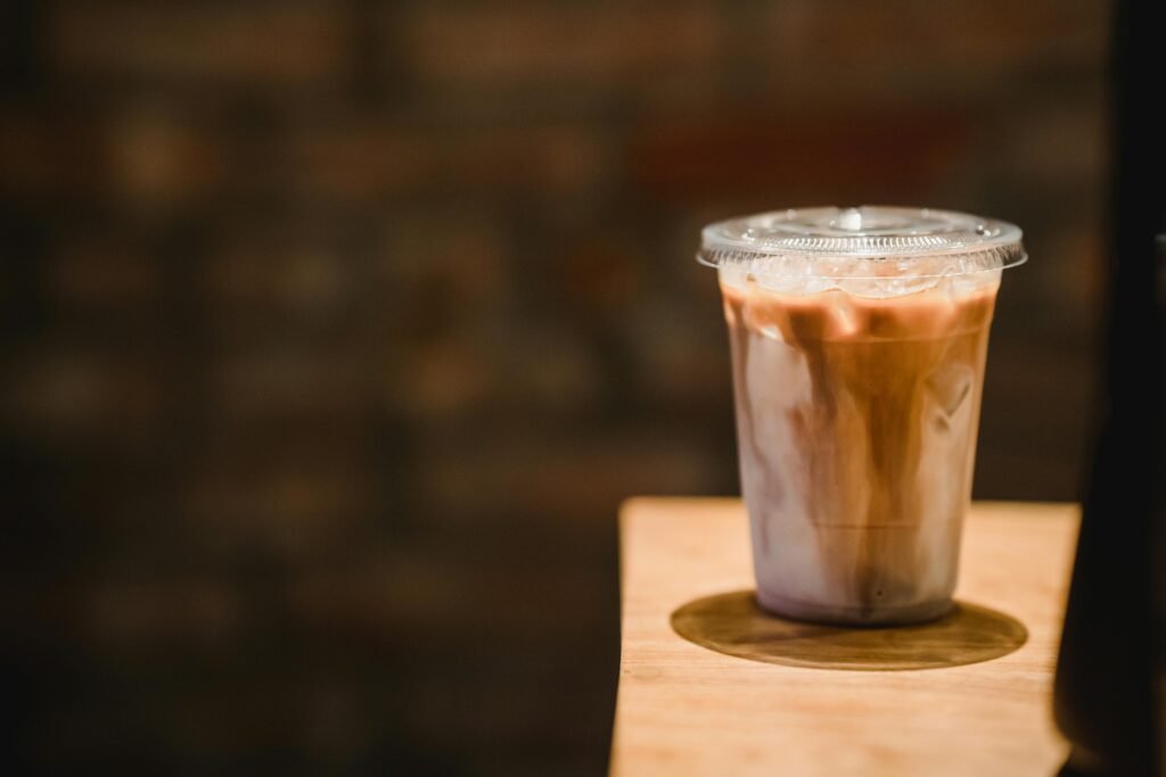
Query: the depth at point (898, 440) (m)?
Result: About 0.752 m.
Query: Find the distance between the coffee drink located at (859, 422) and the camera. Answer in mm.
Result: 748 mm, roughly.
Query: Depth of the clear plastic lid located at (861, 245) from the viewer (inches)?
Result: 28.9 in or so.
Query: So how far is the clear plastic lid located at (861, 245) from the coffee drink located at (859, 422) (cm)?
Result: Best guess: 5.6 cm.
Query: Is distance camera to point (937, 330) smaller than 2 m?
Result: yes
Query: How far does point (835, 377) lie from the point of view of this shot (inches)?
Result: 29.3 in, roughly.
